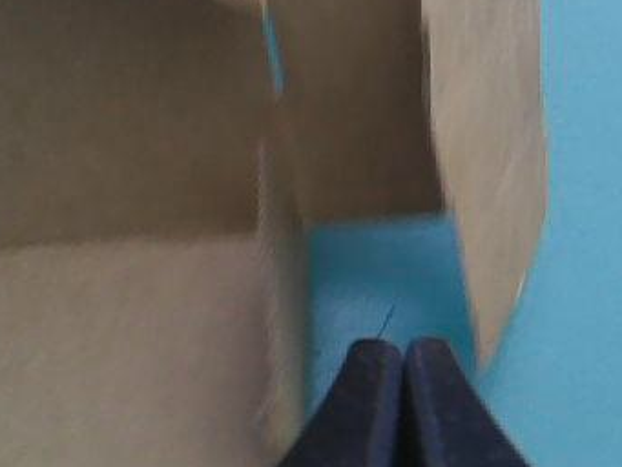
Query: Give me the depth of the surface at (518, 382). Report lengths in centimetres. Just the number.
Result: 39.5
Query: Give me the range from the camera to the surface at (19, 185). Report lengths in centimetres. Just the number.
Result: 40.0
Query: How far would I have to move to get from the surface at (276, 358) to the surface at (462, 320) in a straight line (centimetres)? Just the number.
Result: 10.6
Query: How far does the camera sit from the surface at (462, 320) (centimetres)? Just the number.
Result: 41.0
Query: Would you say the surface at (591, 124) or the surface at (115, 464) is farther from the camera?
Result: surface at (591, 124)
